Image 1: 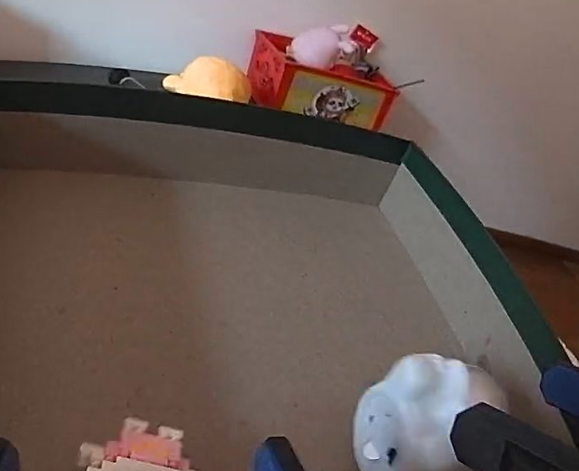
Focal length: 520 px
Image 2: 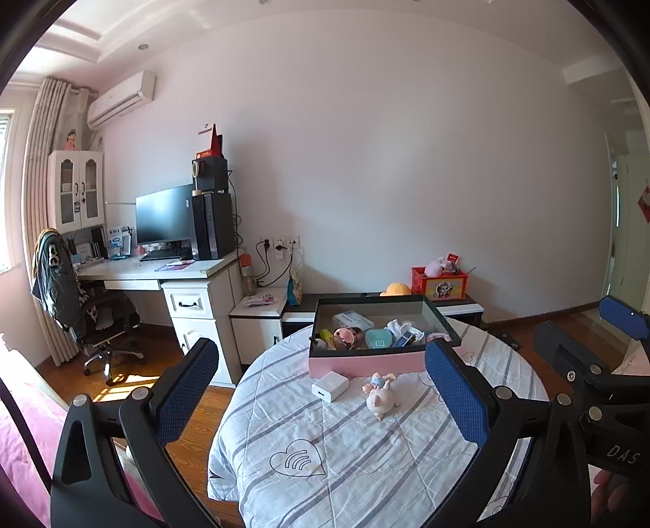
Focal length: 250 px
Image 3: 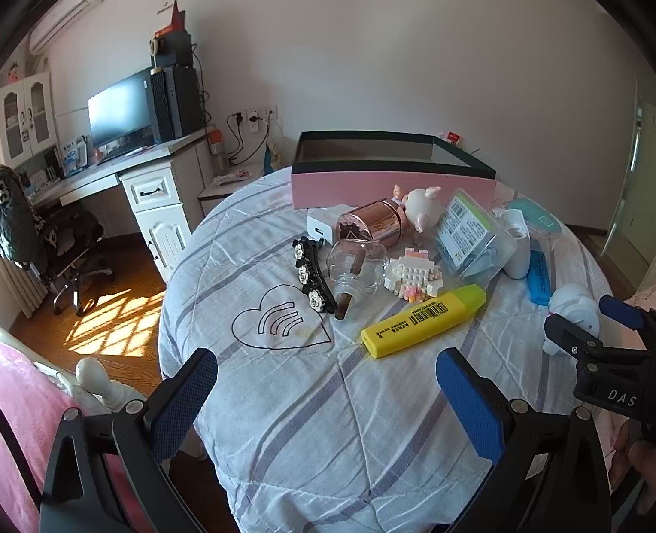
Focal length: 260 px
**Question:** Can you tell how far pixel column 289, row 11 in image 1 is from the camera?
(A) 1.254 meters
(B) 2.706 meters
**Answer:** A

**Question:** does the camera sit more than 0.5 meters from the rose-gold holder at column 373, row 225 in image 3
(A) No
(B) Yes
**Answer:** A

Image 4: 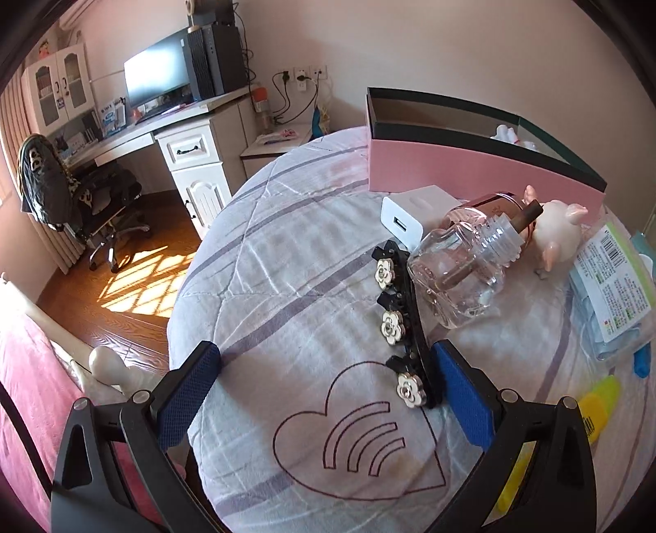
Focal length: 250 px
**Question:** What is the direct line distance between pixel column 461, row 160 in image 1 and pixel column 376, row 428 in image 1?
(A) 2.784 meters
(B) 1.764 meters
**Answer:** B

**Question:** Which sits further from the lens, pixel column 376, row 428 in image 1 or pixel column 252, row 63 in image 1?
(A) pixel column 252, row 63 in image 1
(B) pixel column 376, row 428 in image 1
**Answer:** A

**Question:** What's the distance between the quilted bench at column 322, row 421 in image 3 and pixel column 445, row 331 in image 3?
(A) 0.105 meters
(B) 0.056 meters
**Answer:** A

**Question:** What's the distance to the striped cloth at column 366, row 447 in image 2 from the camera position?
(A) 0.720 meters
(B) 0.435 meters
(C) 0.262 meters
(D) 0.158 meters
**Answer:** C

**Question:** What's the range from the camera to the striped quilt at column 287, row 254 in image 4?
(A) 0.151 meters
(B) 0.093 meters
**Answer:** A

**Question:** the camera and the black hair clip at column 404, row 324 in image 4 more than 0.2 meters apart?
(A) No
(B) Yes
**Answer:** A

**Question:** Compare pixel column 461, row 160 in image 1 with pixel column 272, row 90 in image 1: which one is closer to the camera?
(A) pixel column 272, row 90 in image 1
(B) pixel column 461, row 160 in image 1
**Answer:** A

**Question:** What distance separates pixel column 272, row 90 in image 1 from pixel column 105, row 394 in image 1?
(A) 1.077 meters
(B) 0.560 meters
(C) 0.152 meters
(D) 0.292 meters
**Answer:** A

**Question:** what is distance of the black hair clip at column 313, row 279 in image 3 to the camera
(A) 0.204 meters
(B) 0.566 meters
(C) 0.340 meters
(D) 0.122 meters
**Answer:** A

